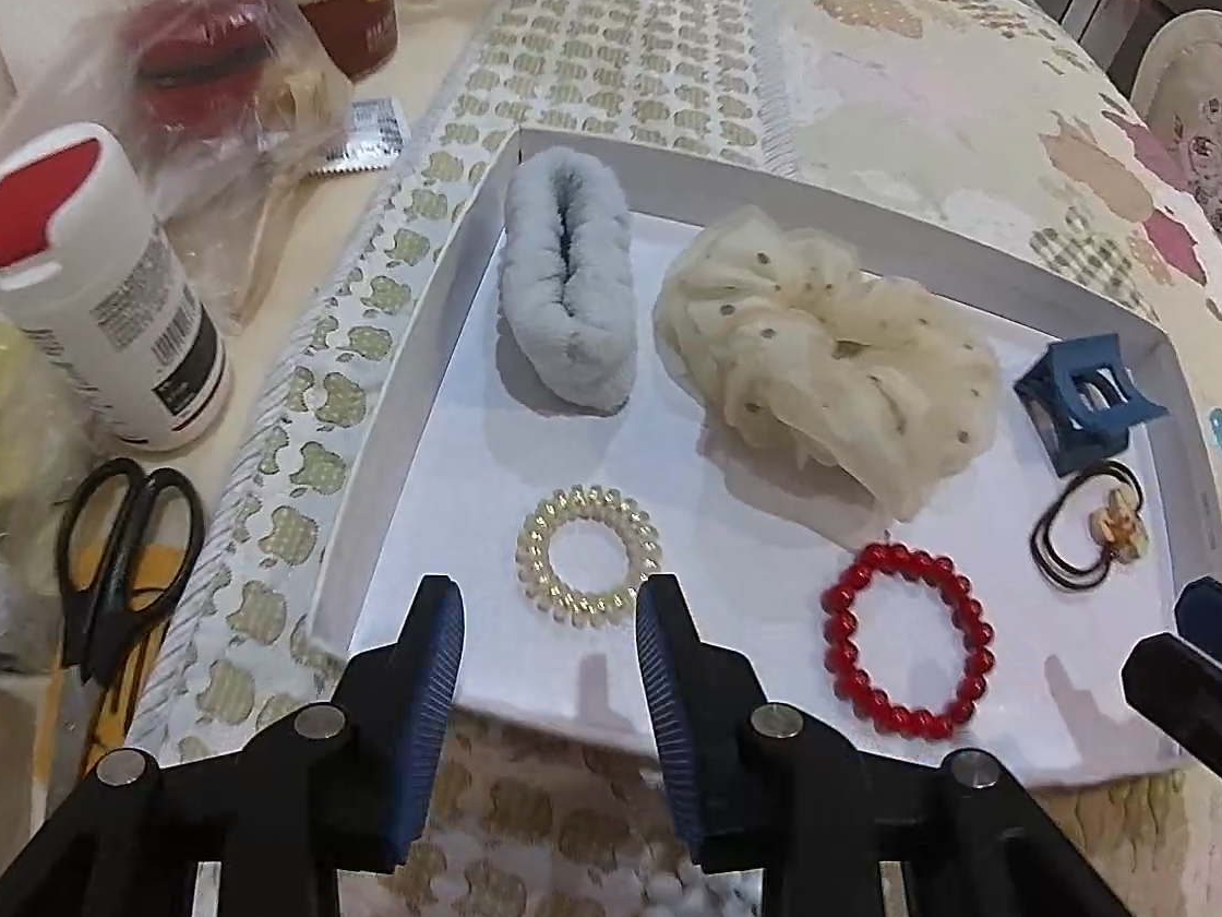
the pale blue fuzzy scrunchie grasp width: 0.042 m
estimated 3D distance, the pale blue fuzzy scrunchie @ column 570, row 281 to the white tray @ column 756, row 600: 0.111 m
